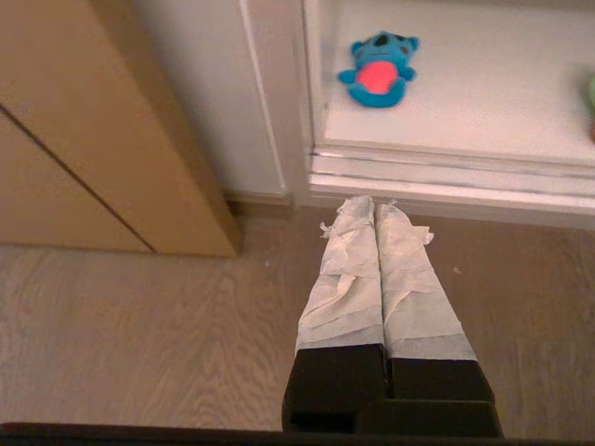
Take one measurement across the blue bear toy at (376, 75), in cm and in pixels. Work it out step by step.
True size ≈ 15.2 cm
Edge pixels: (371, 106), (384, 31)
Size in the image = √((384 − 371)² + (106 − 31)²) = 76 px
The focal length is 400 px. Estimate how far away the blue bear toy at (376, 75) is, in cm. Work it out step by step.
Distance = focal length × true size ÷ size in the image = 400 × 15.2 ÷ 76 = 80.0 cm
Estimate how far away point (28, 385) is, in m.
0.651
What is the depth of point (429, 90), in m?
0.812
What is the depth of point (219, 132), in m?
0.585
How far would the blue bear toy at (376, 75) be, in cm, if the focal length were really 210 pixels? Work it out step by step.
Distance = focal length × true size ÷ size in the image = 210 × 15.2 ÷ 76 = 42.0 cm
